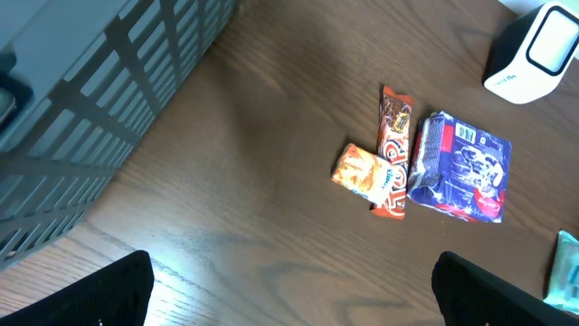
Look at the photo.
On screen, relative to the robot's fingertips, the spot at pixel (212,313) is lower.
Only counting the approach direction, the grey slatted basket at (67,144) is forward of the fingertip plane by 8.8 cm.
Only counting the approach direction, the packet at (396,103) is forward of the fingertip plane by 33.3 cm.
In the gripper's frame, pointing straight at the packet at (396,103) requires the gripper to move down.
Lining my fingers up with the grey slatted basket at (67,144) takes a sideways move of 13.2 cm left.
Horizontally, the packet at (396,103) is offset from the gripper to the right.
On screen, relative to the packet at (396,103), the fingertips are lower.
